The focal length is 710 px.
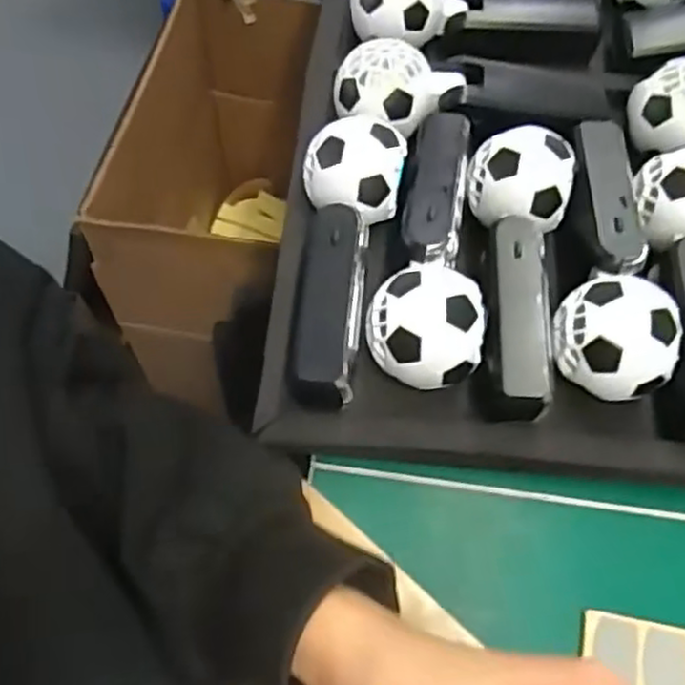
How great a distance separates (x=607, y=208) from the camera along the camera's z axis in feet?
1.311

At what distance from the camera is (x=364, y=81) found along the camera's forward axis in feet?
1.440

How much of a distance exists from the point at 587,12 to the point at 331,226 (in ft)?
0.941

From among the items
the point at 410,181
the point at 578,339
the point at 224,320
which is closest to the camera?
the point at 578,339

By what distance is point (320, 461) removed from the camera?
38.7 centimetres

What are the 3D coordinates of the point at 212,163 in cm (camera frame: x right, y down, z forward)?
(-20.7, -28.5, 113.5)

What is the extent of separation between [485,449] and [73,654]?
0.211 meters

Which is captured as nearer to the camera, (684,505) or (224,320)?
(684,505)

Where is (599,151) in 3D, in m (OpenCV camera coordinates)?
(0.154, -0.115, 0.428)

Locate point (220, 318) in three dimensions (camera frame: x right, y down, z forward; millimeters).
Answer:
(-136, -27, 797)

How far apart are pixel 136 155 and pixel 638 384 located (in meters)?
0.962

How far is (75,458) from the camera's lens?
0.872ft

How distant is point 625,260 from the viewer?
0.379 meters

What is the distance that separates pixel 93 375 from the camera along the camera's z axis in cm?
31.9

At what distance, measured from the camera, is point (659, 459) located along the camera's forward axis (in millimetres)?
367

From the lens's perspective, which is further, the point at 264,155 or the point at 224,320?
the point at 264,155

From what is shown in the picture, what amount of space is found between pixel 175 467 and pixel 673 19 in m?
0.467

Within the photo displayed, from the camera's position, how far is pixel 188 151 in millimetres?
1124

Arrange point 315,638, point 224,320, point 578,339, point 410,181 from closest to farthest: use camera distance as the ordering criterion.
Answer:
1. point 315,638
2. point 578,339
3. point 410,181
4. point 224,320

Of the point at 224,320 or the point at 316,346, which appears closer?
the point at 316,346

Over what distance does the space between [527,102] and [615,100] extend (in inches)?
3.02

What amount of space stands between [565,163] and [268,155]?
2.550ft

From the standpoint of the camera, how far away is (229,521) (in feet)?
0.865
